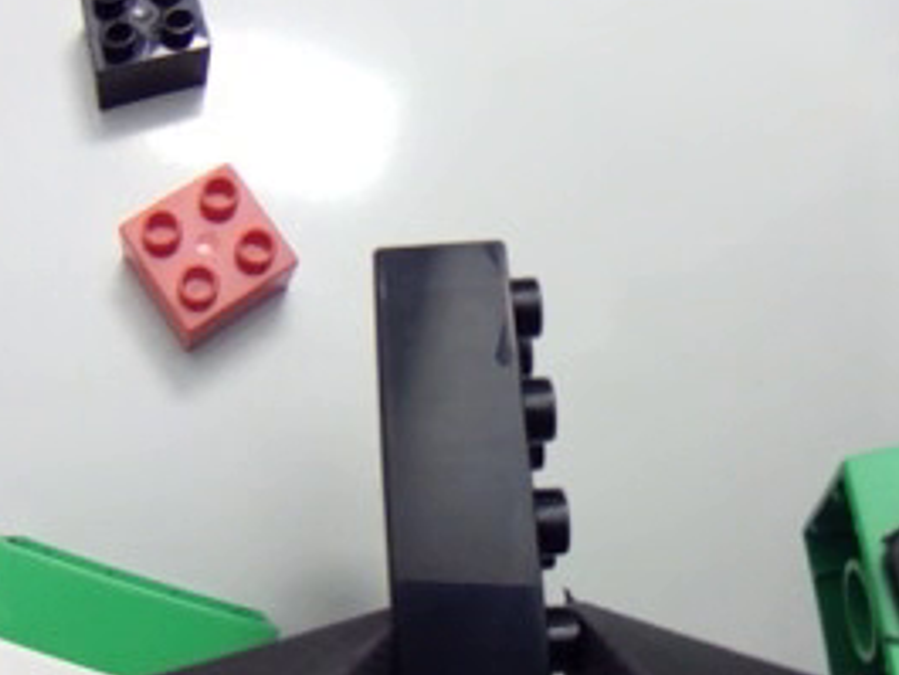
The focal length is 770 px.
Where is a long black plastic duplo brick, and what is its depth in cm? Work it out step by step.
Position in the image: (459, 456)
Edge pixels: (385, 479), (534, 472)
Size in the image = √((534 − 385)² + (479 − 472)²) = 149 px
True size ≈ 2.2 cm
Distance = focal length × true size ÷ size in the image = 770 × 2.2 ÷ 149 = 11.4 cm
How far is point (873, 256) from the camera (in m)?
0.279
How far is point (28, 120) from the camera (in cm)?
16.9
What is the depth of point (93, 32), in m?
0.161
